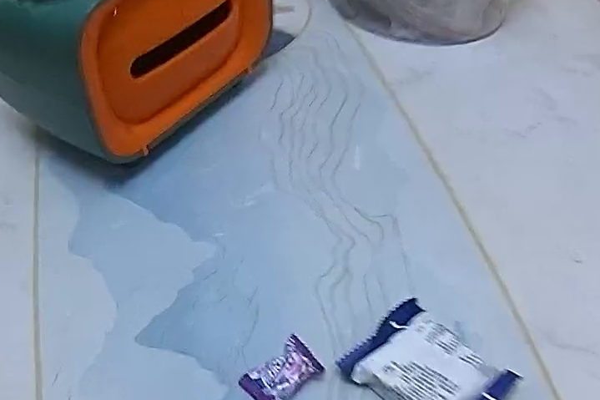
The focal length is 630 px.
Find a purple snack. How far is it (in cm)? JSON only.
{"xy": [278, 379], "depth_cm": 34.2}
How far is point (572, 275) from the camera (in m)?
0.384
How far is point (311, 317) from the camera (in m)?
0.374
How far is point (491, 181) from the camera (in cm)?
43.4
